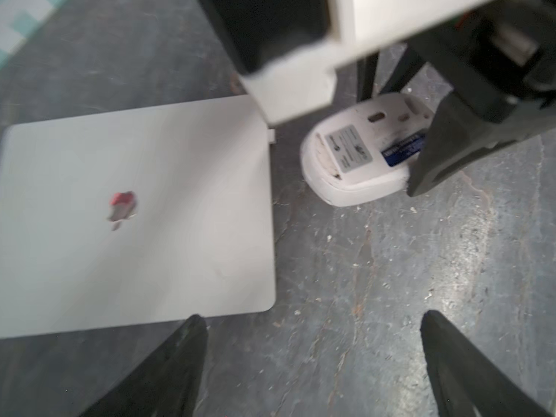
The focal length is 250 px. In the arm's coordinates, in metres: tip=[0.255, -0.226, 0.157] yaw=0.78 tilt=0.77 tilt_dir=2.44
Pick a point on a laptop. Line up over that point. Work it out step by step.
Laptop: pixel (69, 204)
Spot straight below the gripper: (326, 293)
Error right in the picture ≈ -0.273 m
Error up in the picture ≈ 0.084 m
Picture right, in the arm's axes = (cos(yaw), sin(yaw)) = (cos(0.78), sin(0.78)) = (0.711, 0.703)
Picture up, in the arm's axes = (-sin(yaw), cos(yaw)) = (-0.703, 0.711)
Move = error right · picture right + error up · picture up = -0.273 · (0.711, 0.703) + 0.084 · (-0.703, 0.711) = (-0.253, -0.132) m
Target = tip + move = (0.255, -0.226) + (-0.253, -0.132) = (0.002, -0.358) m
Distance to move = √((-0.253)² + (-0.132)²) = 0.285 m
Lined up before moving (within 0.02 m)? 0.285 ≥ 0.02, so no
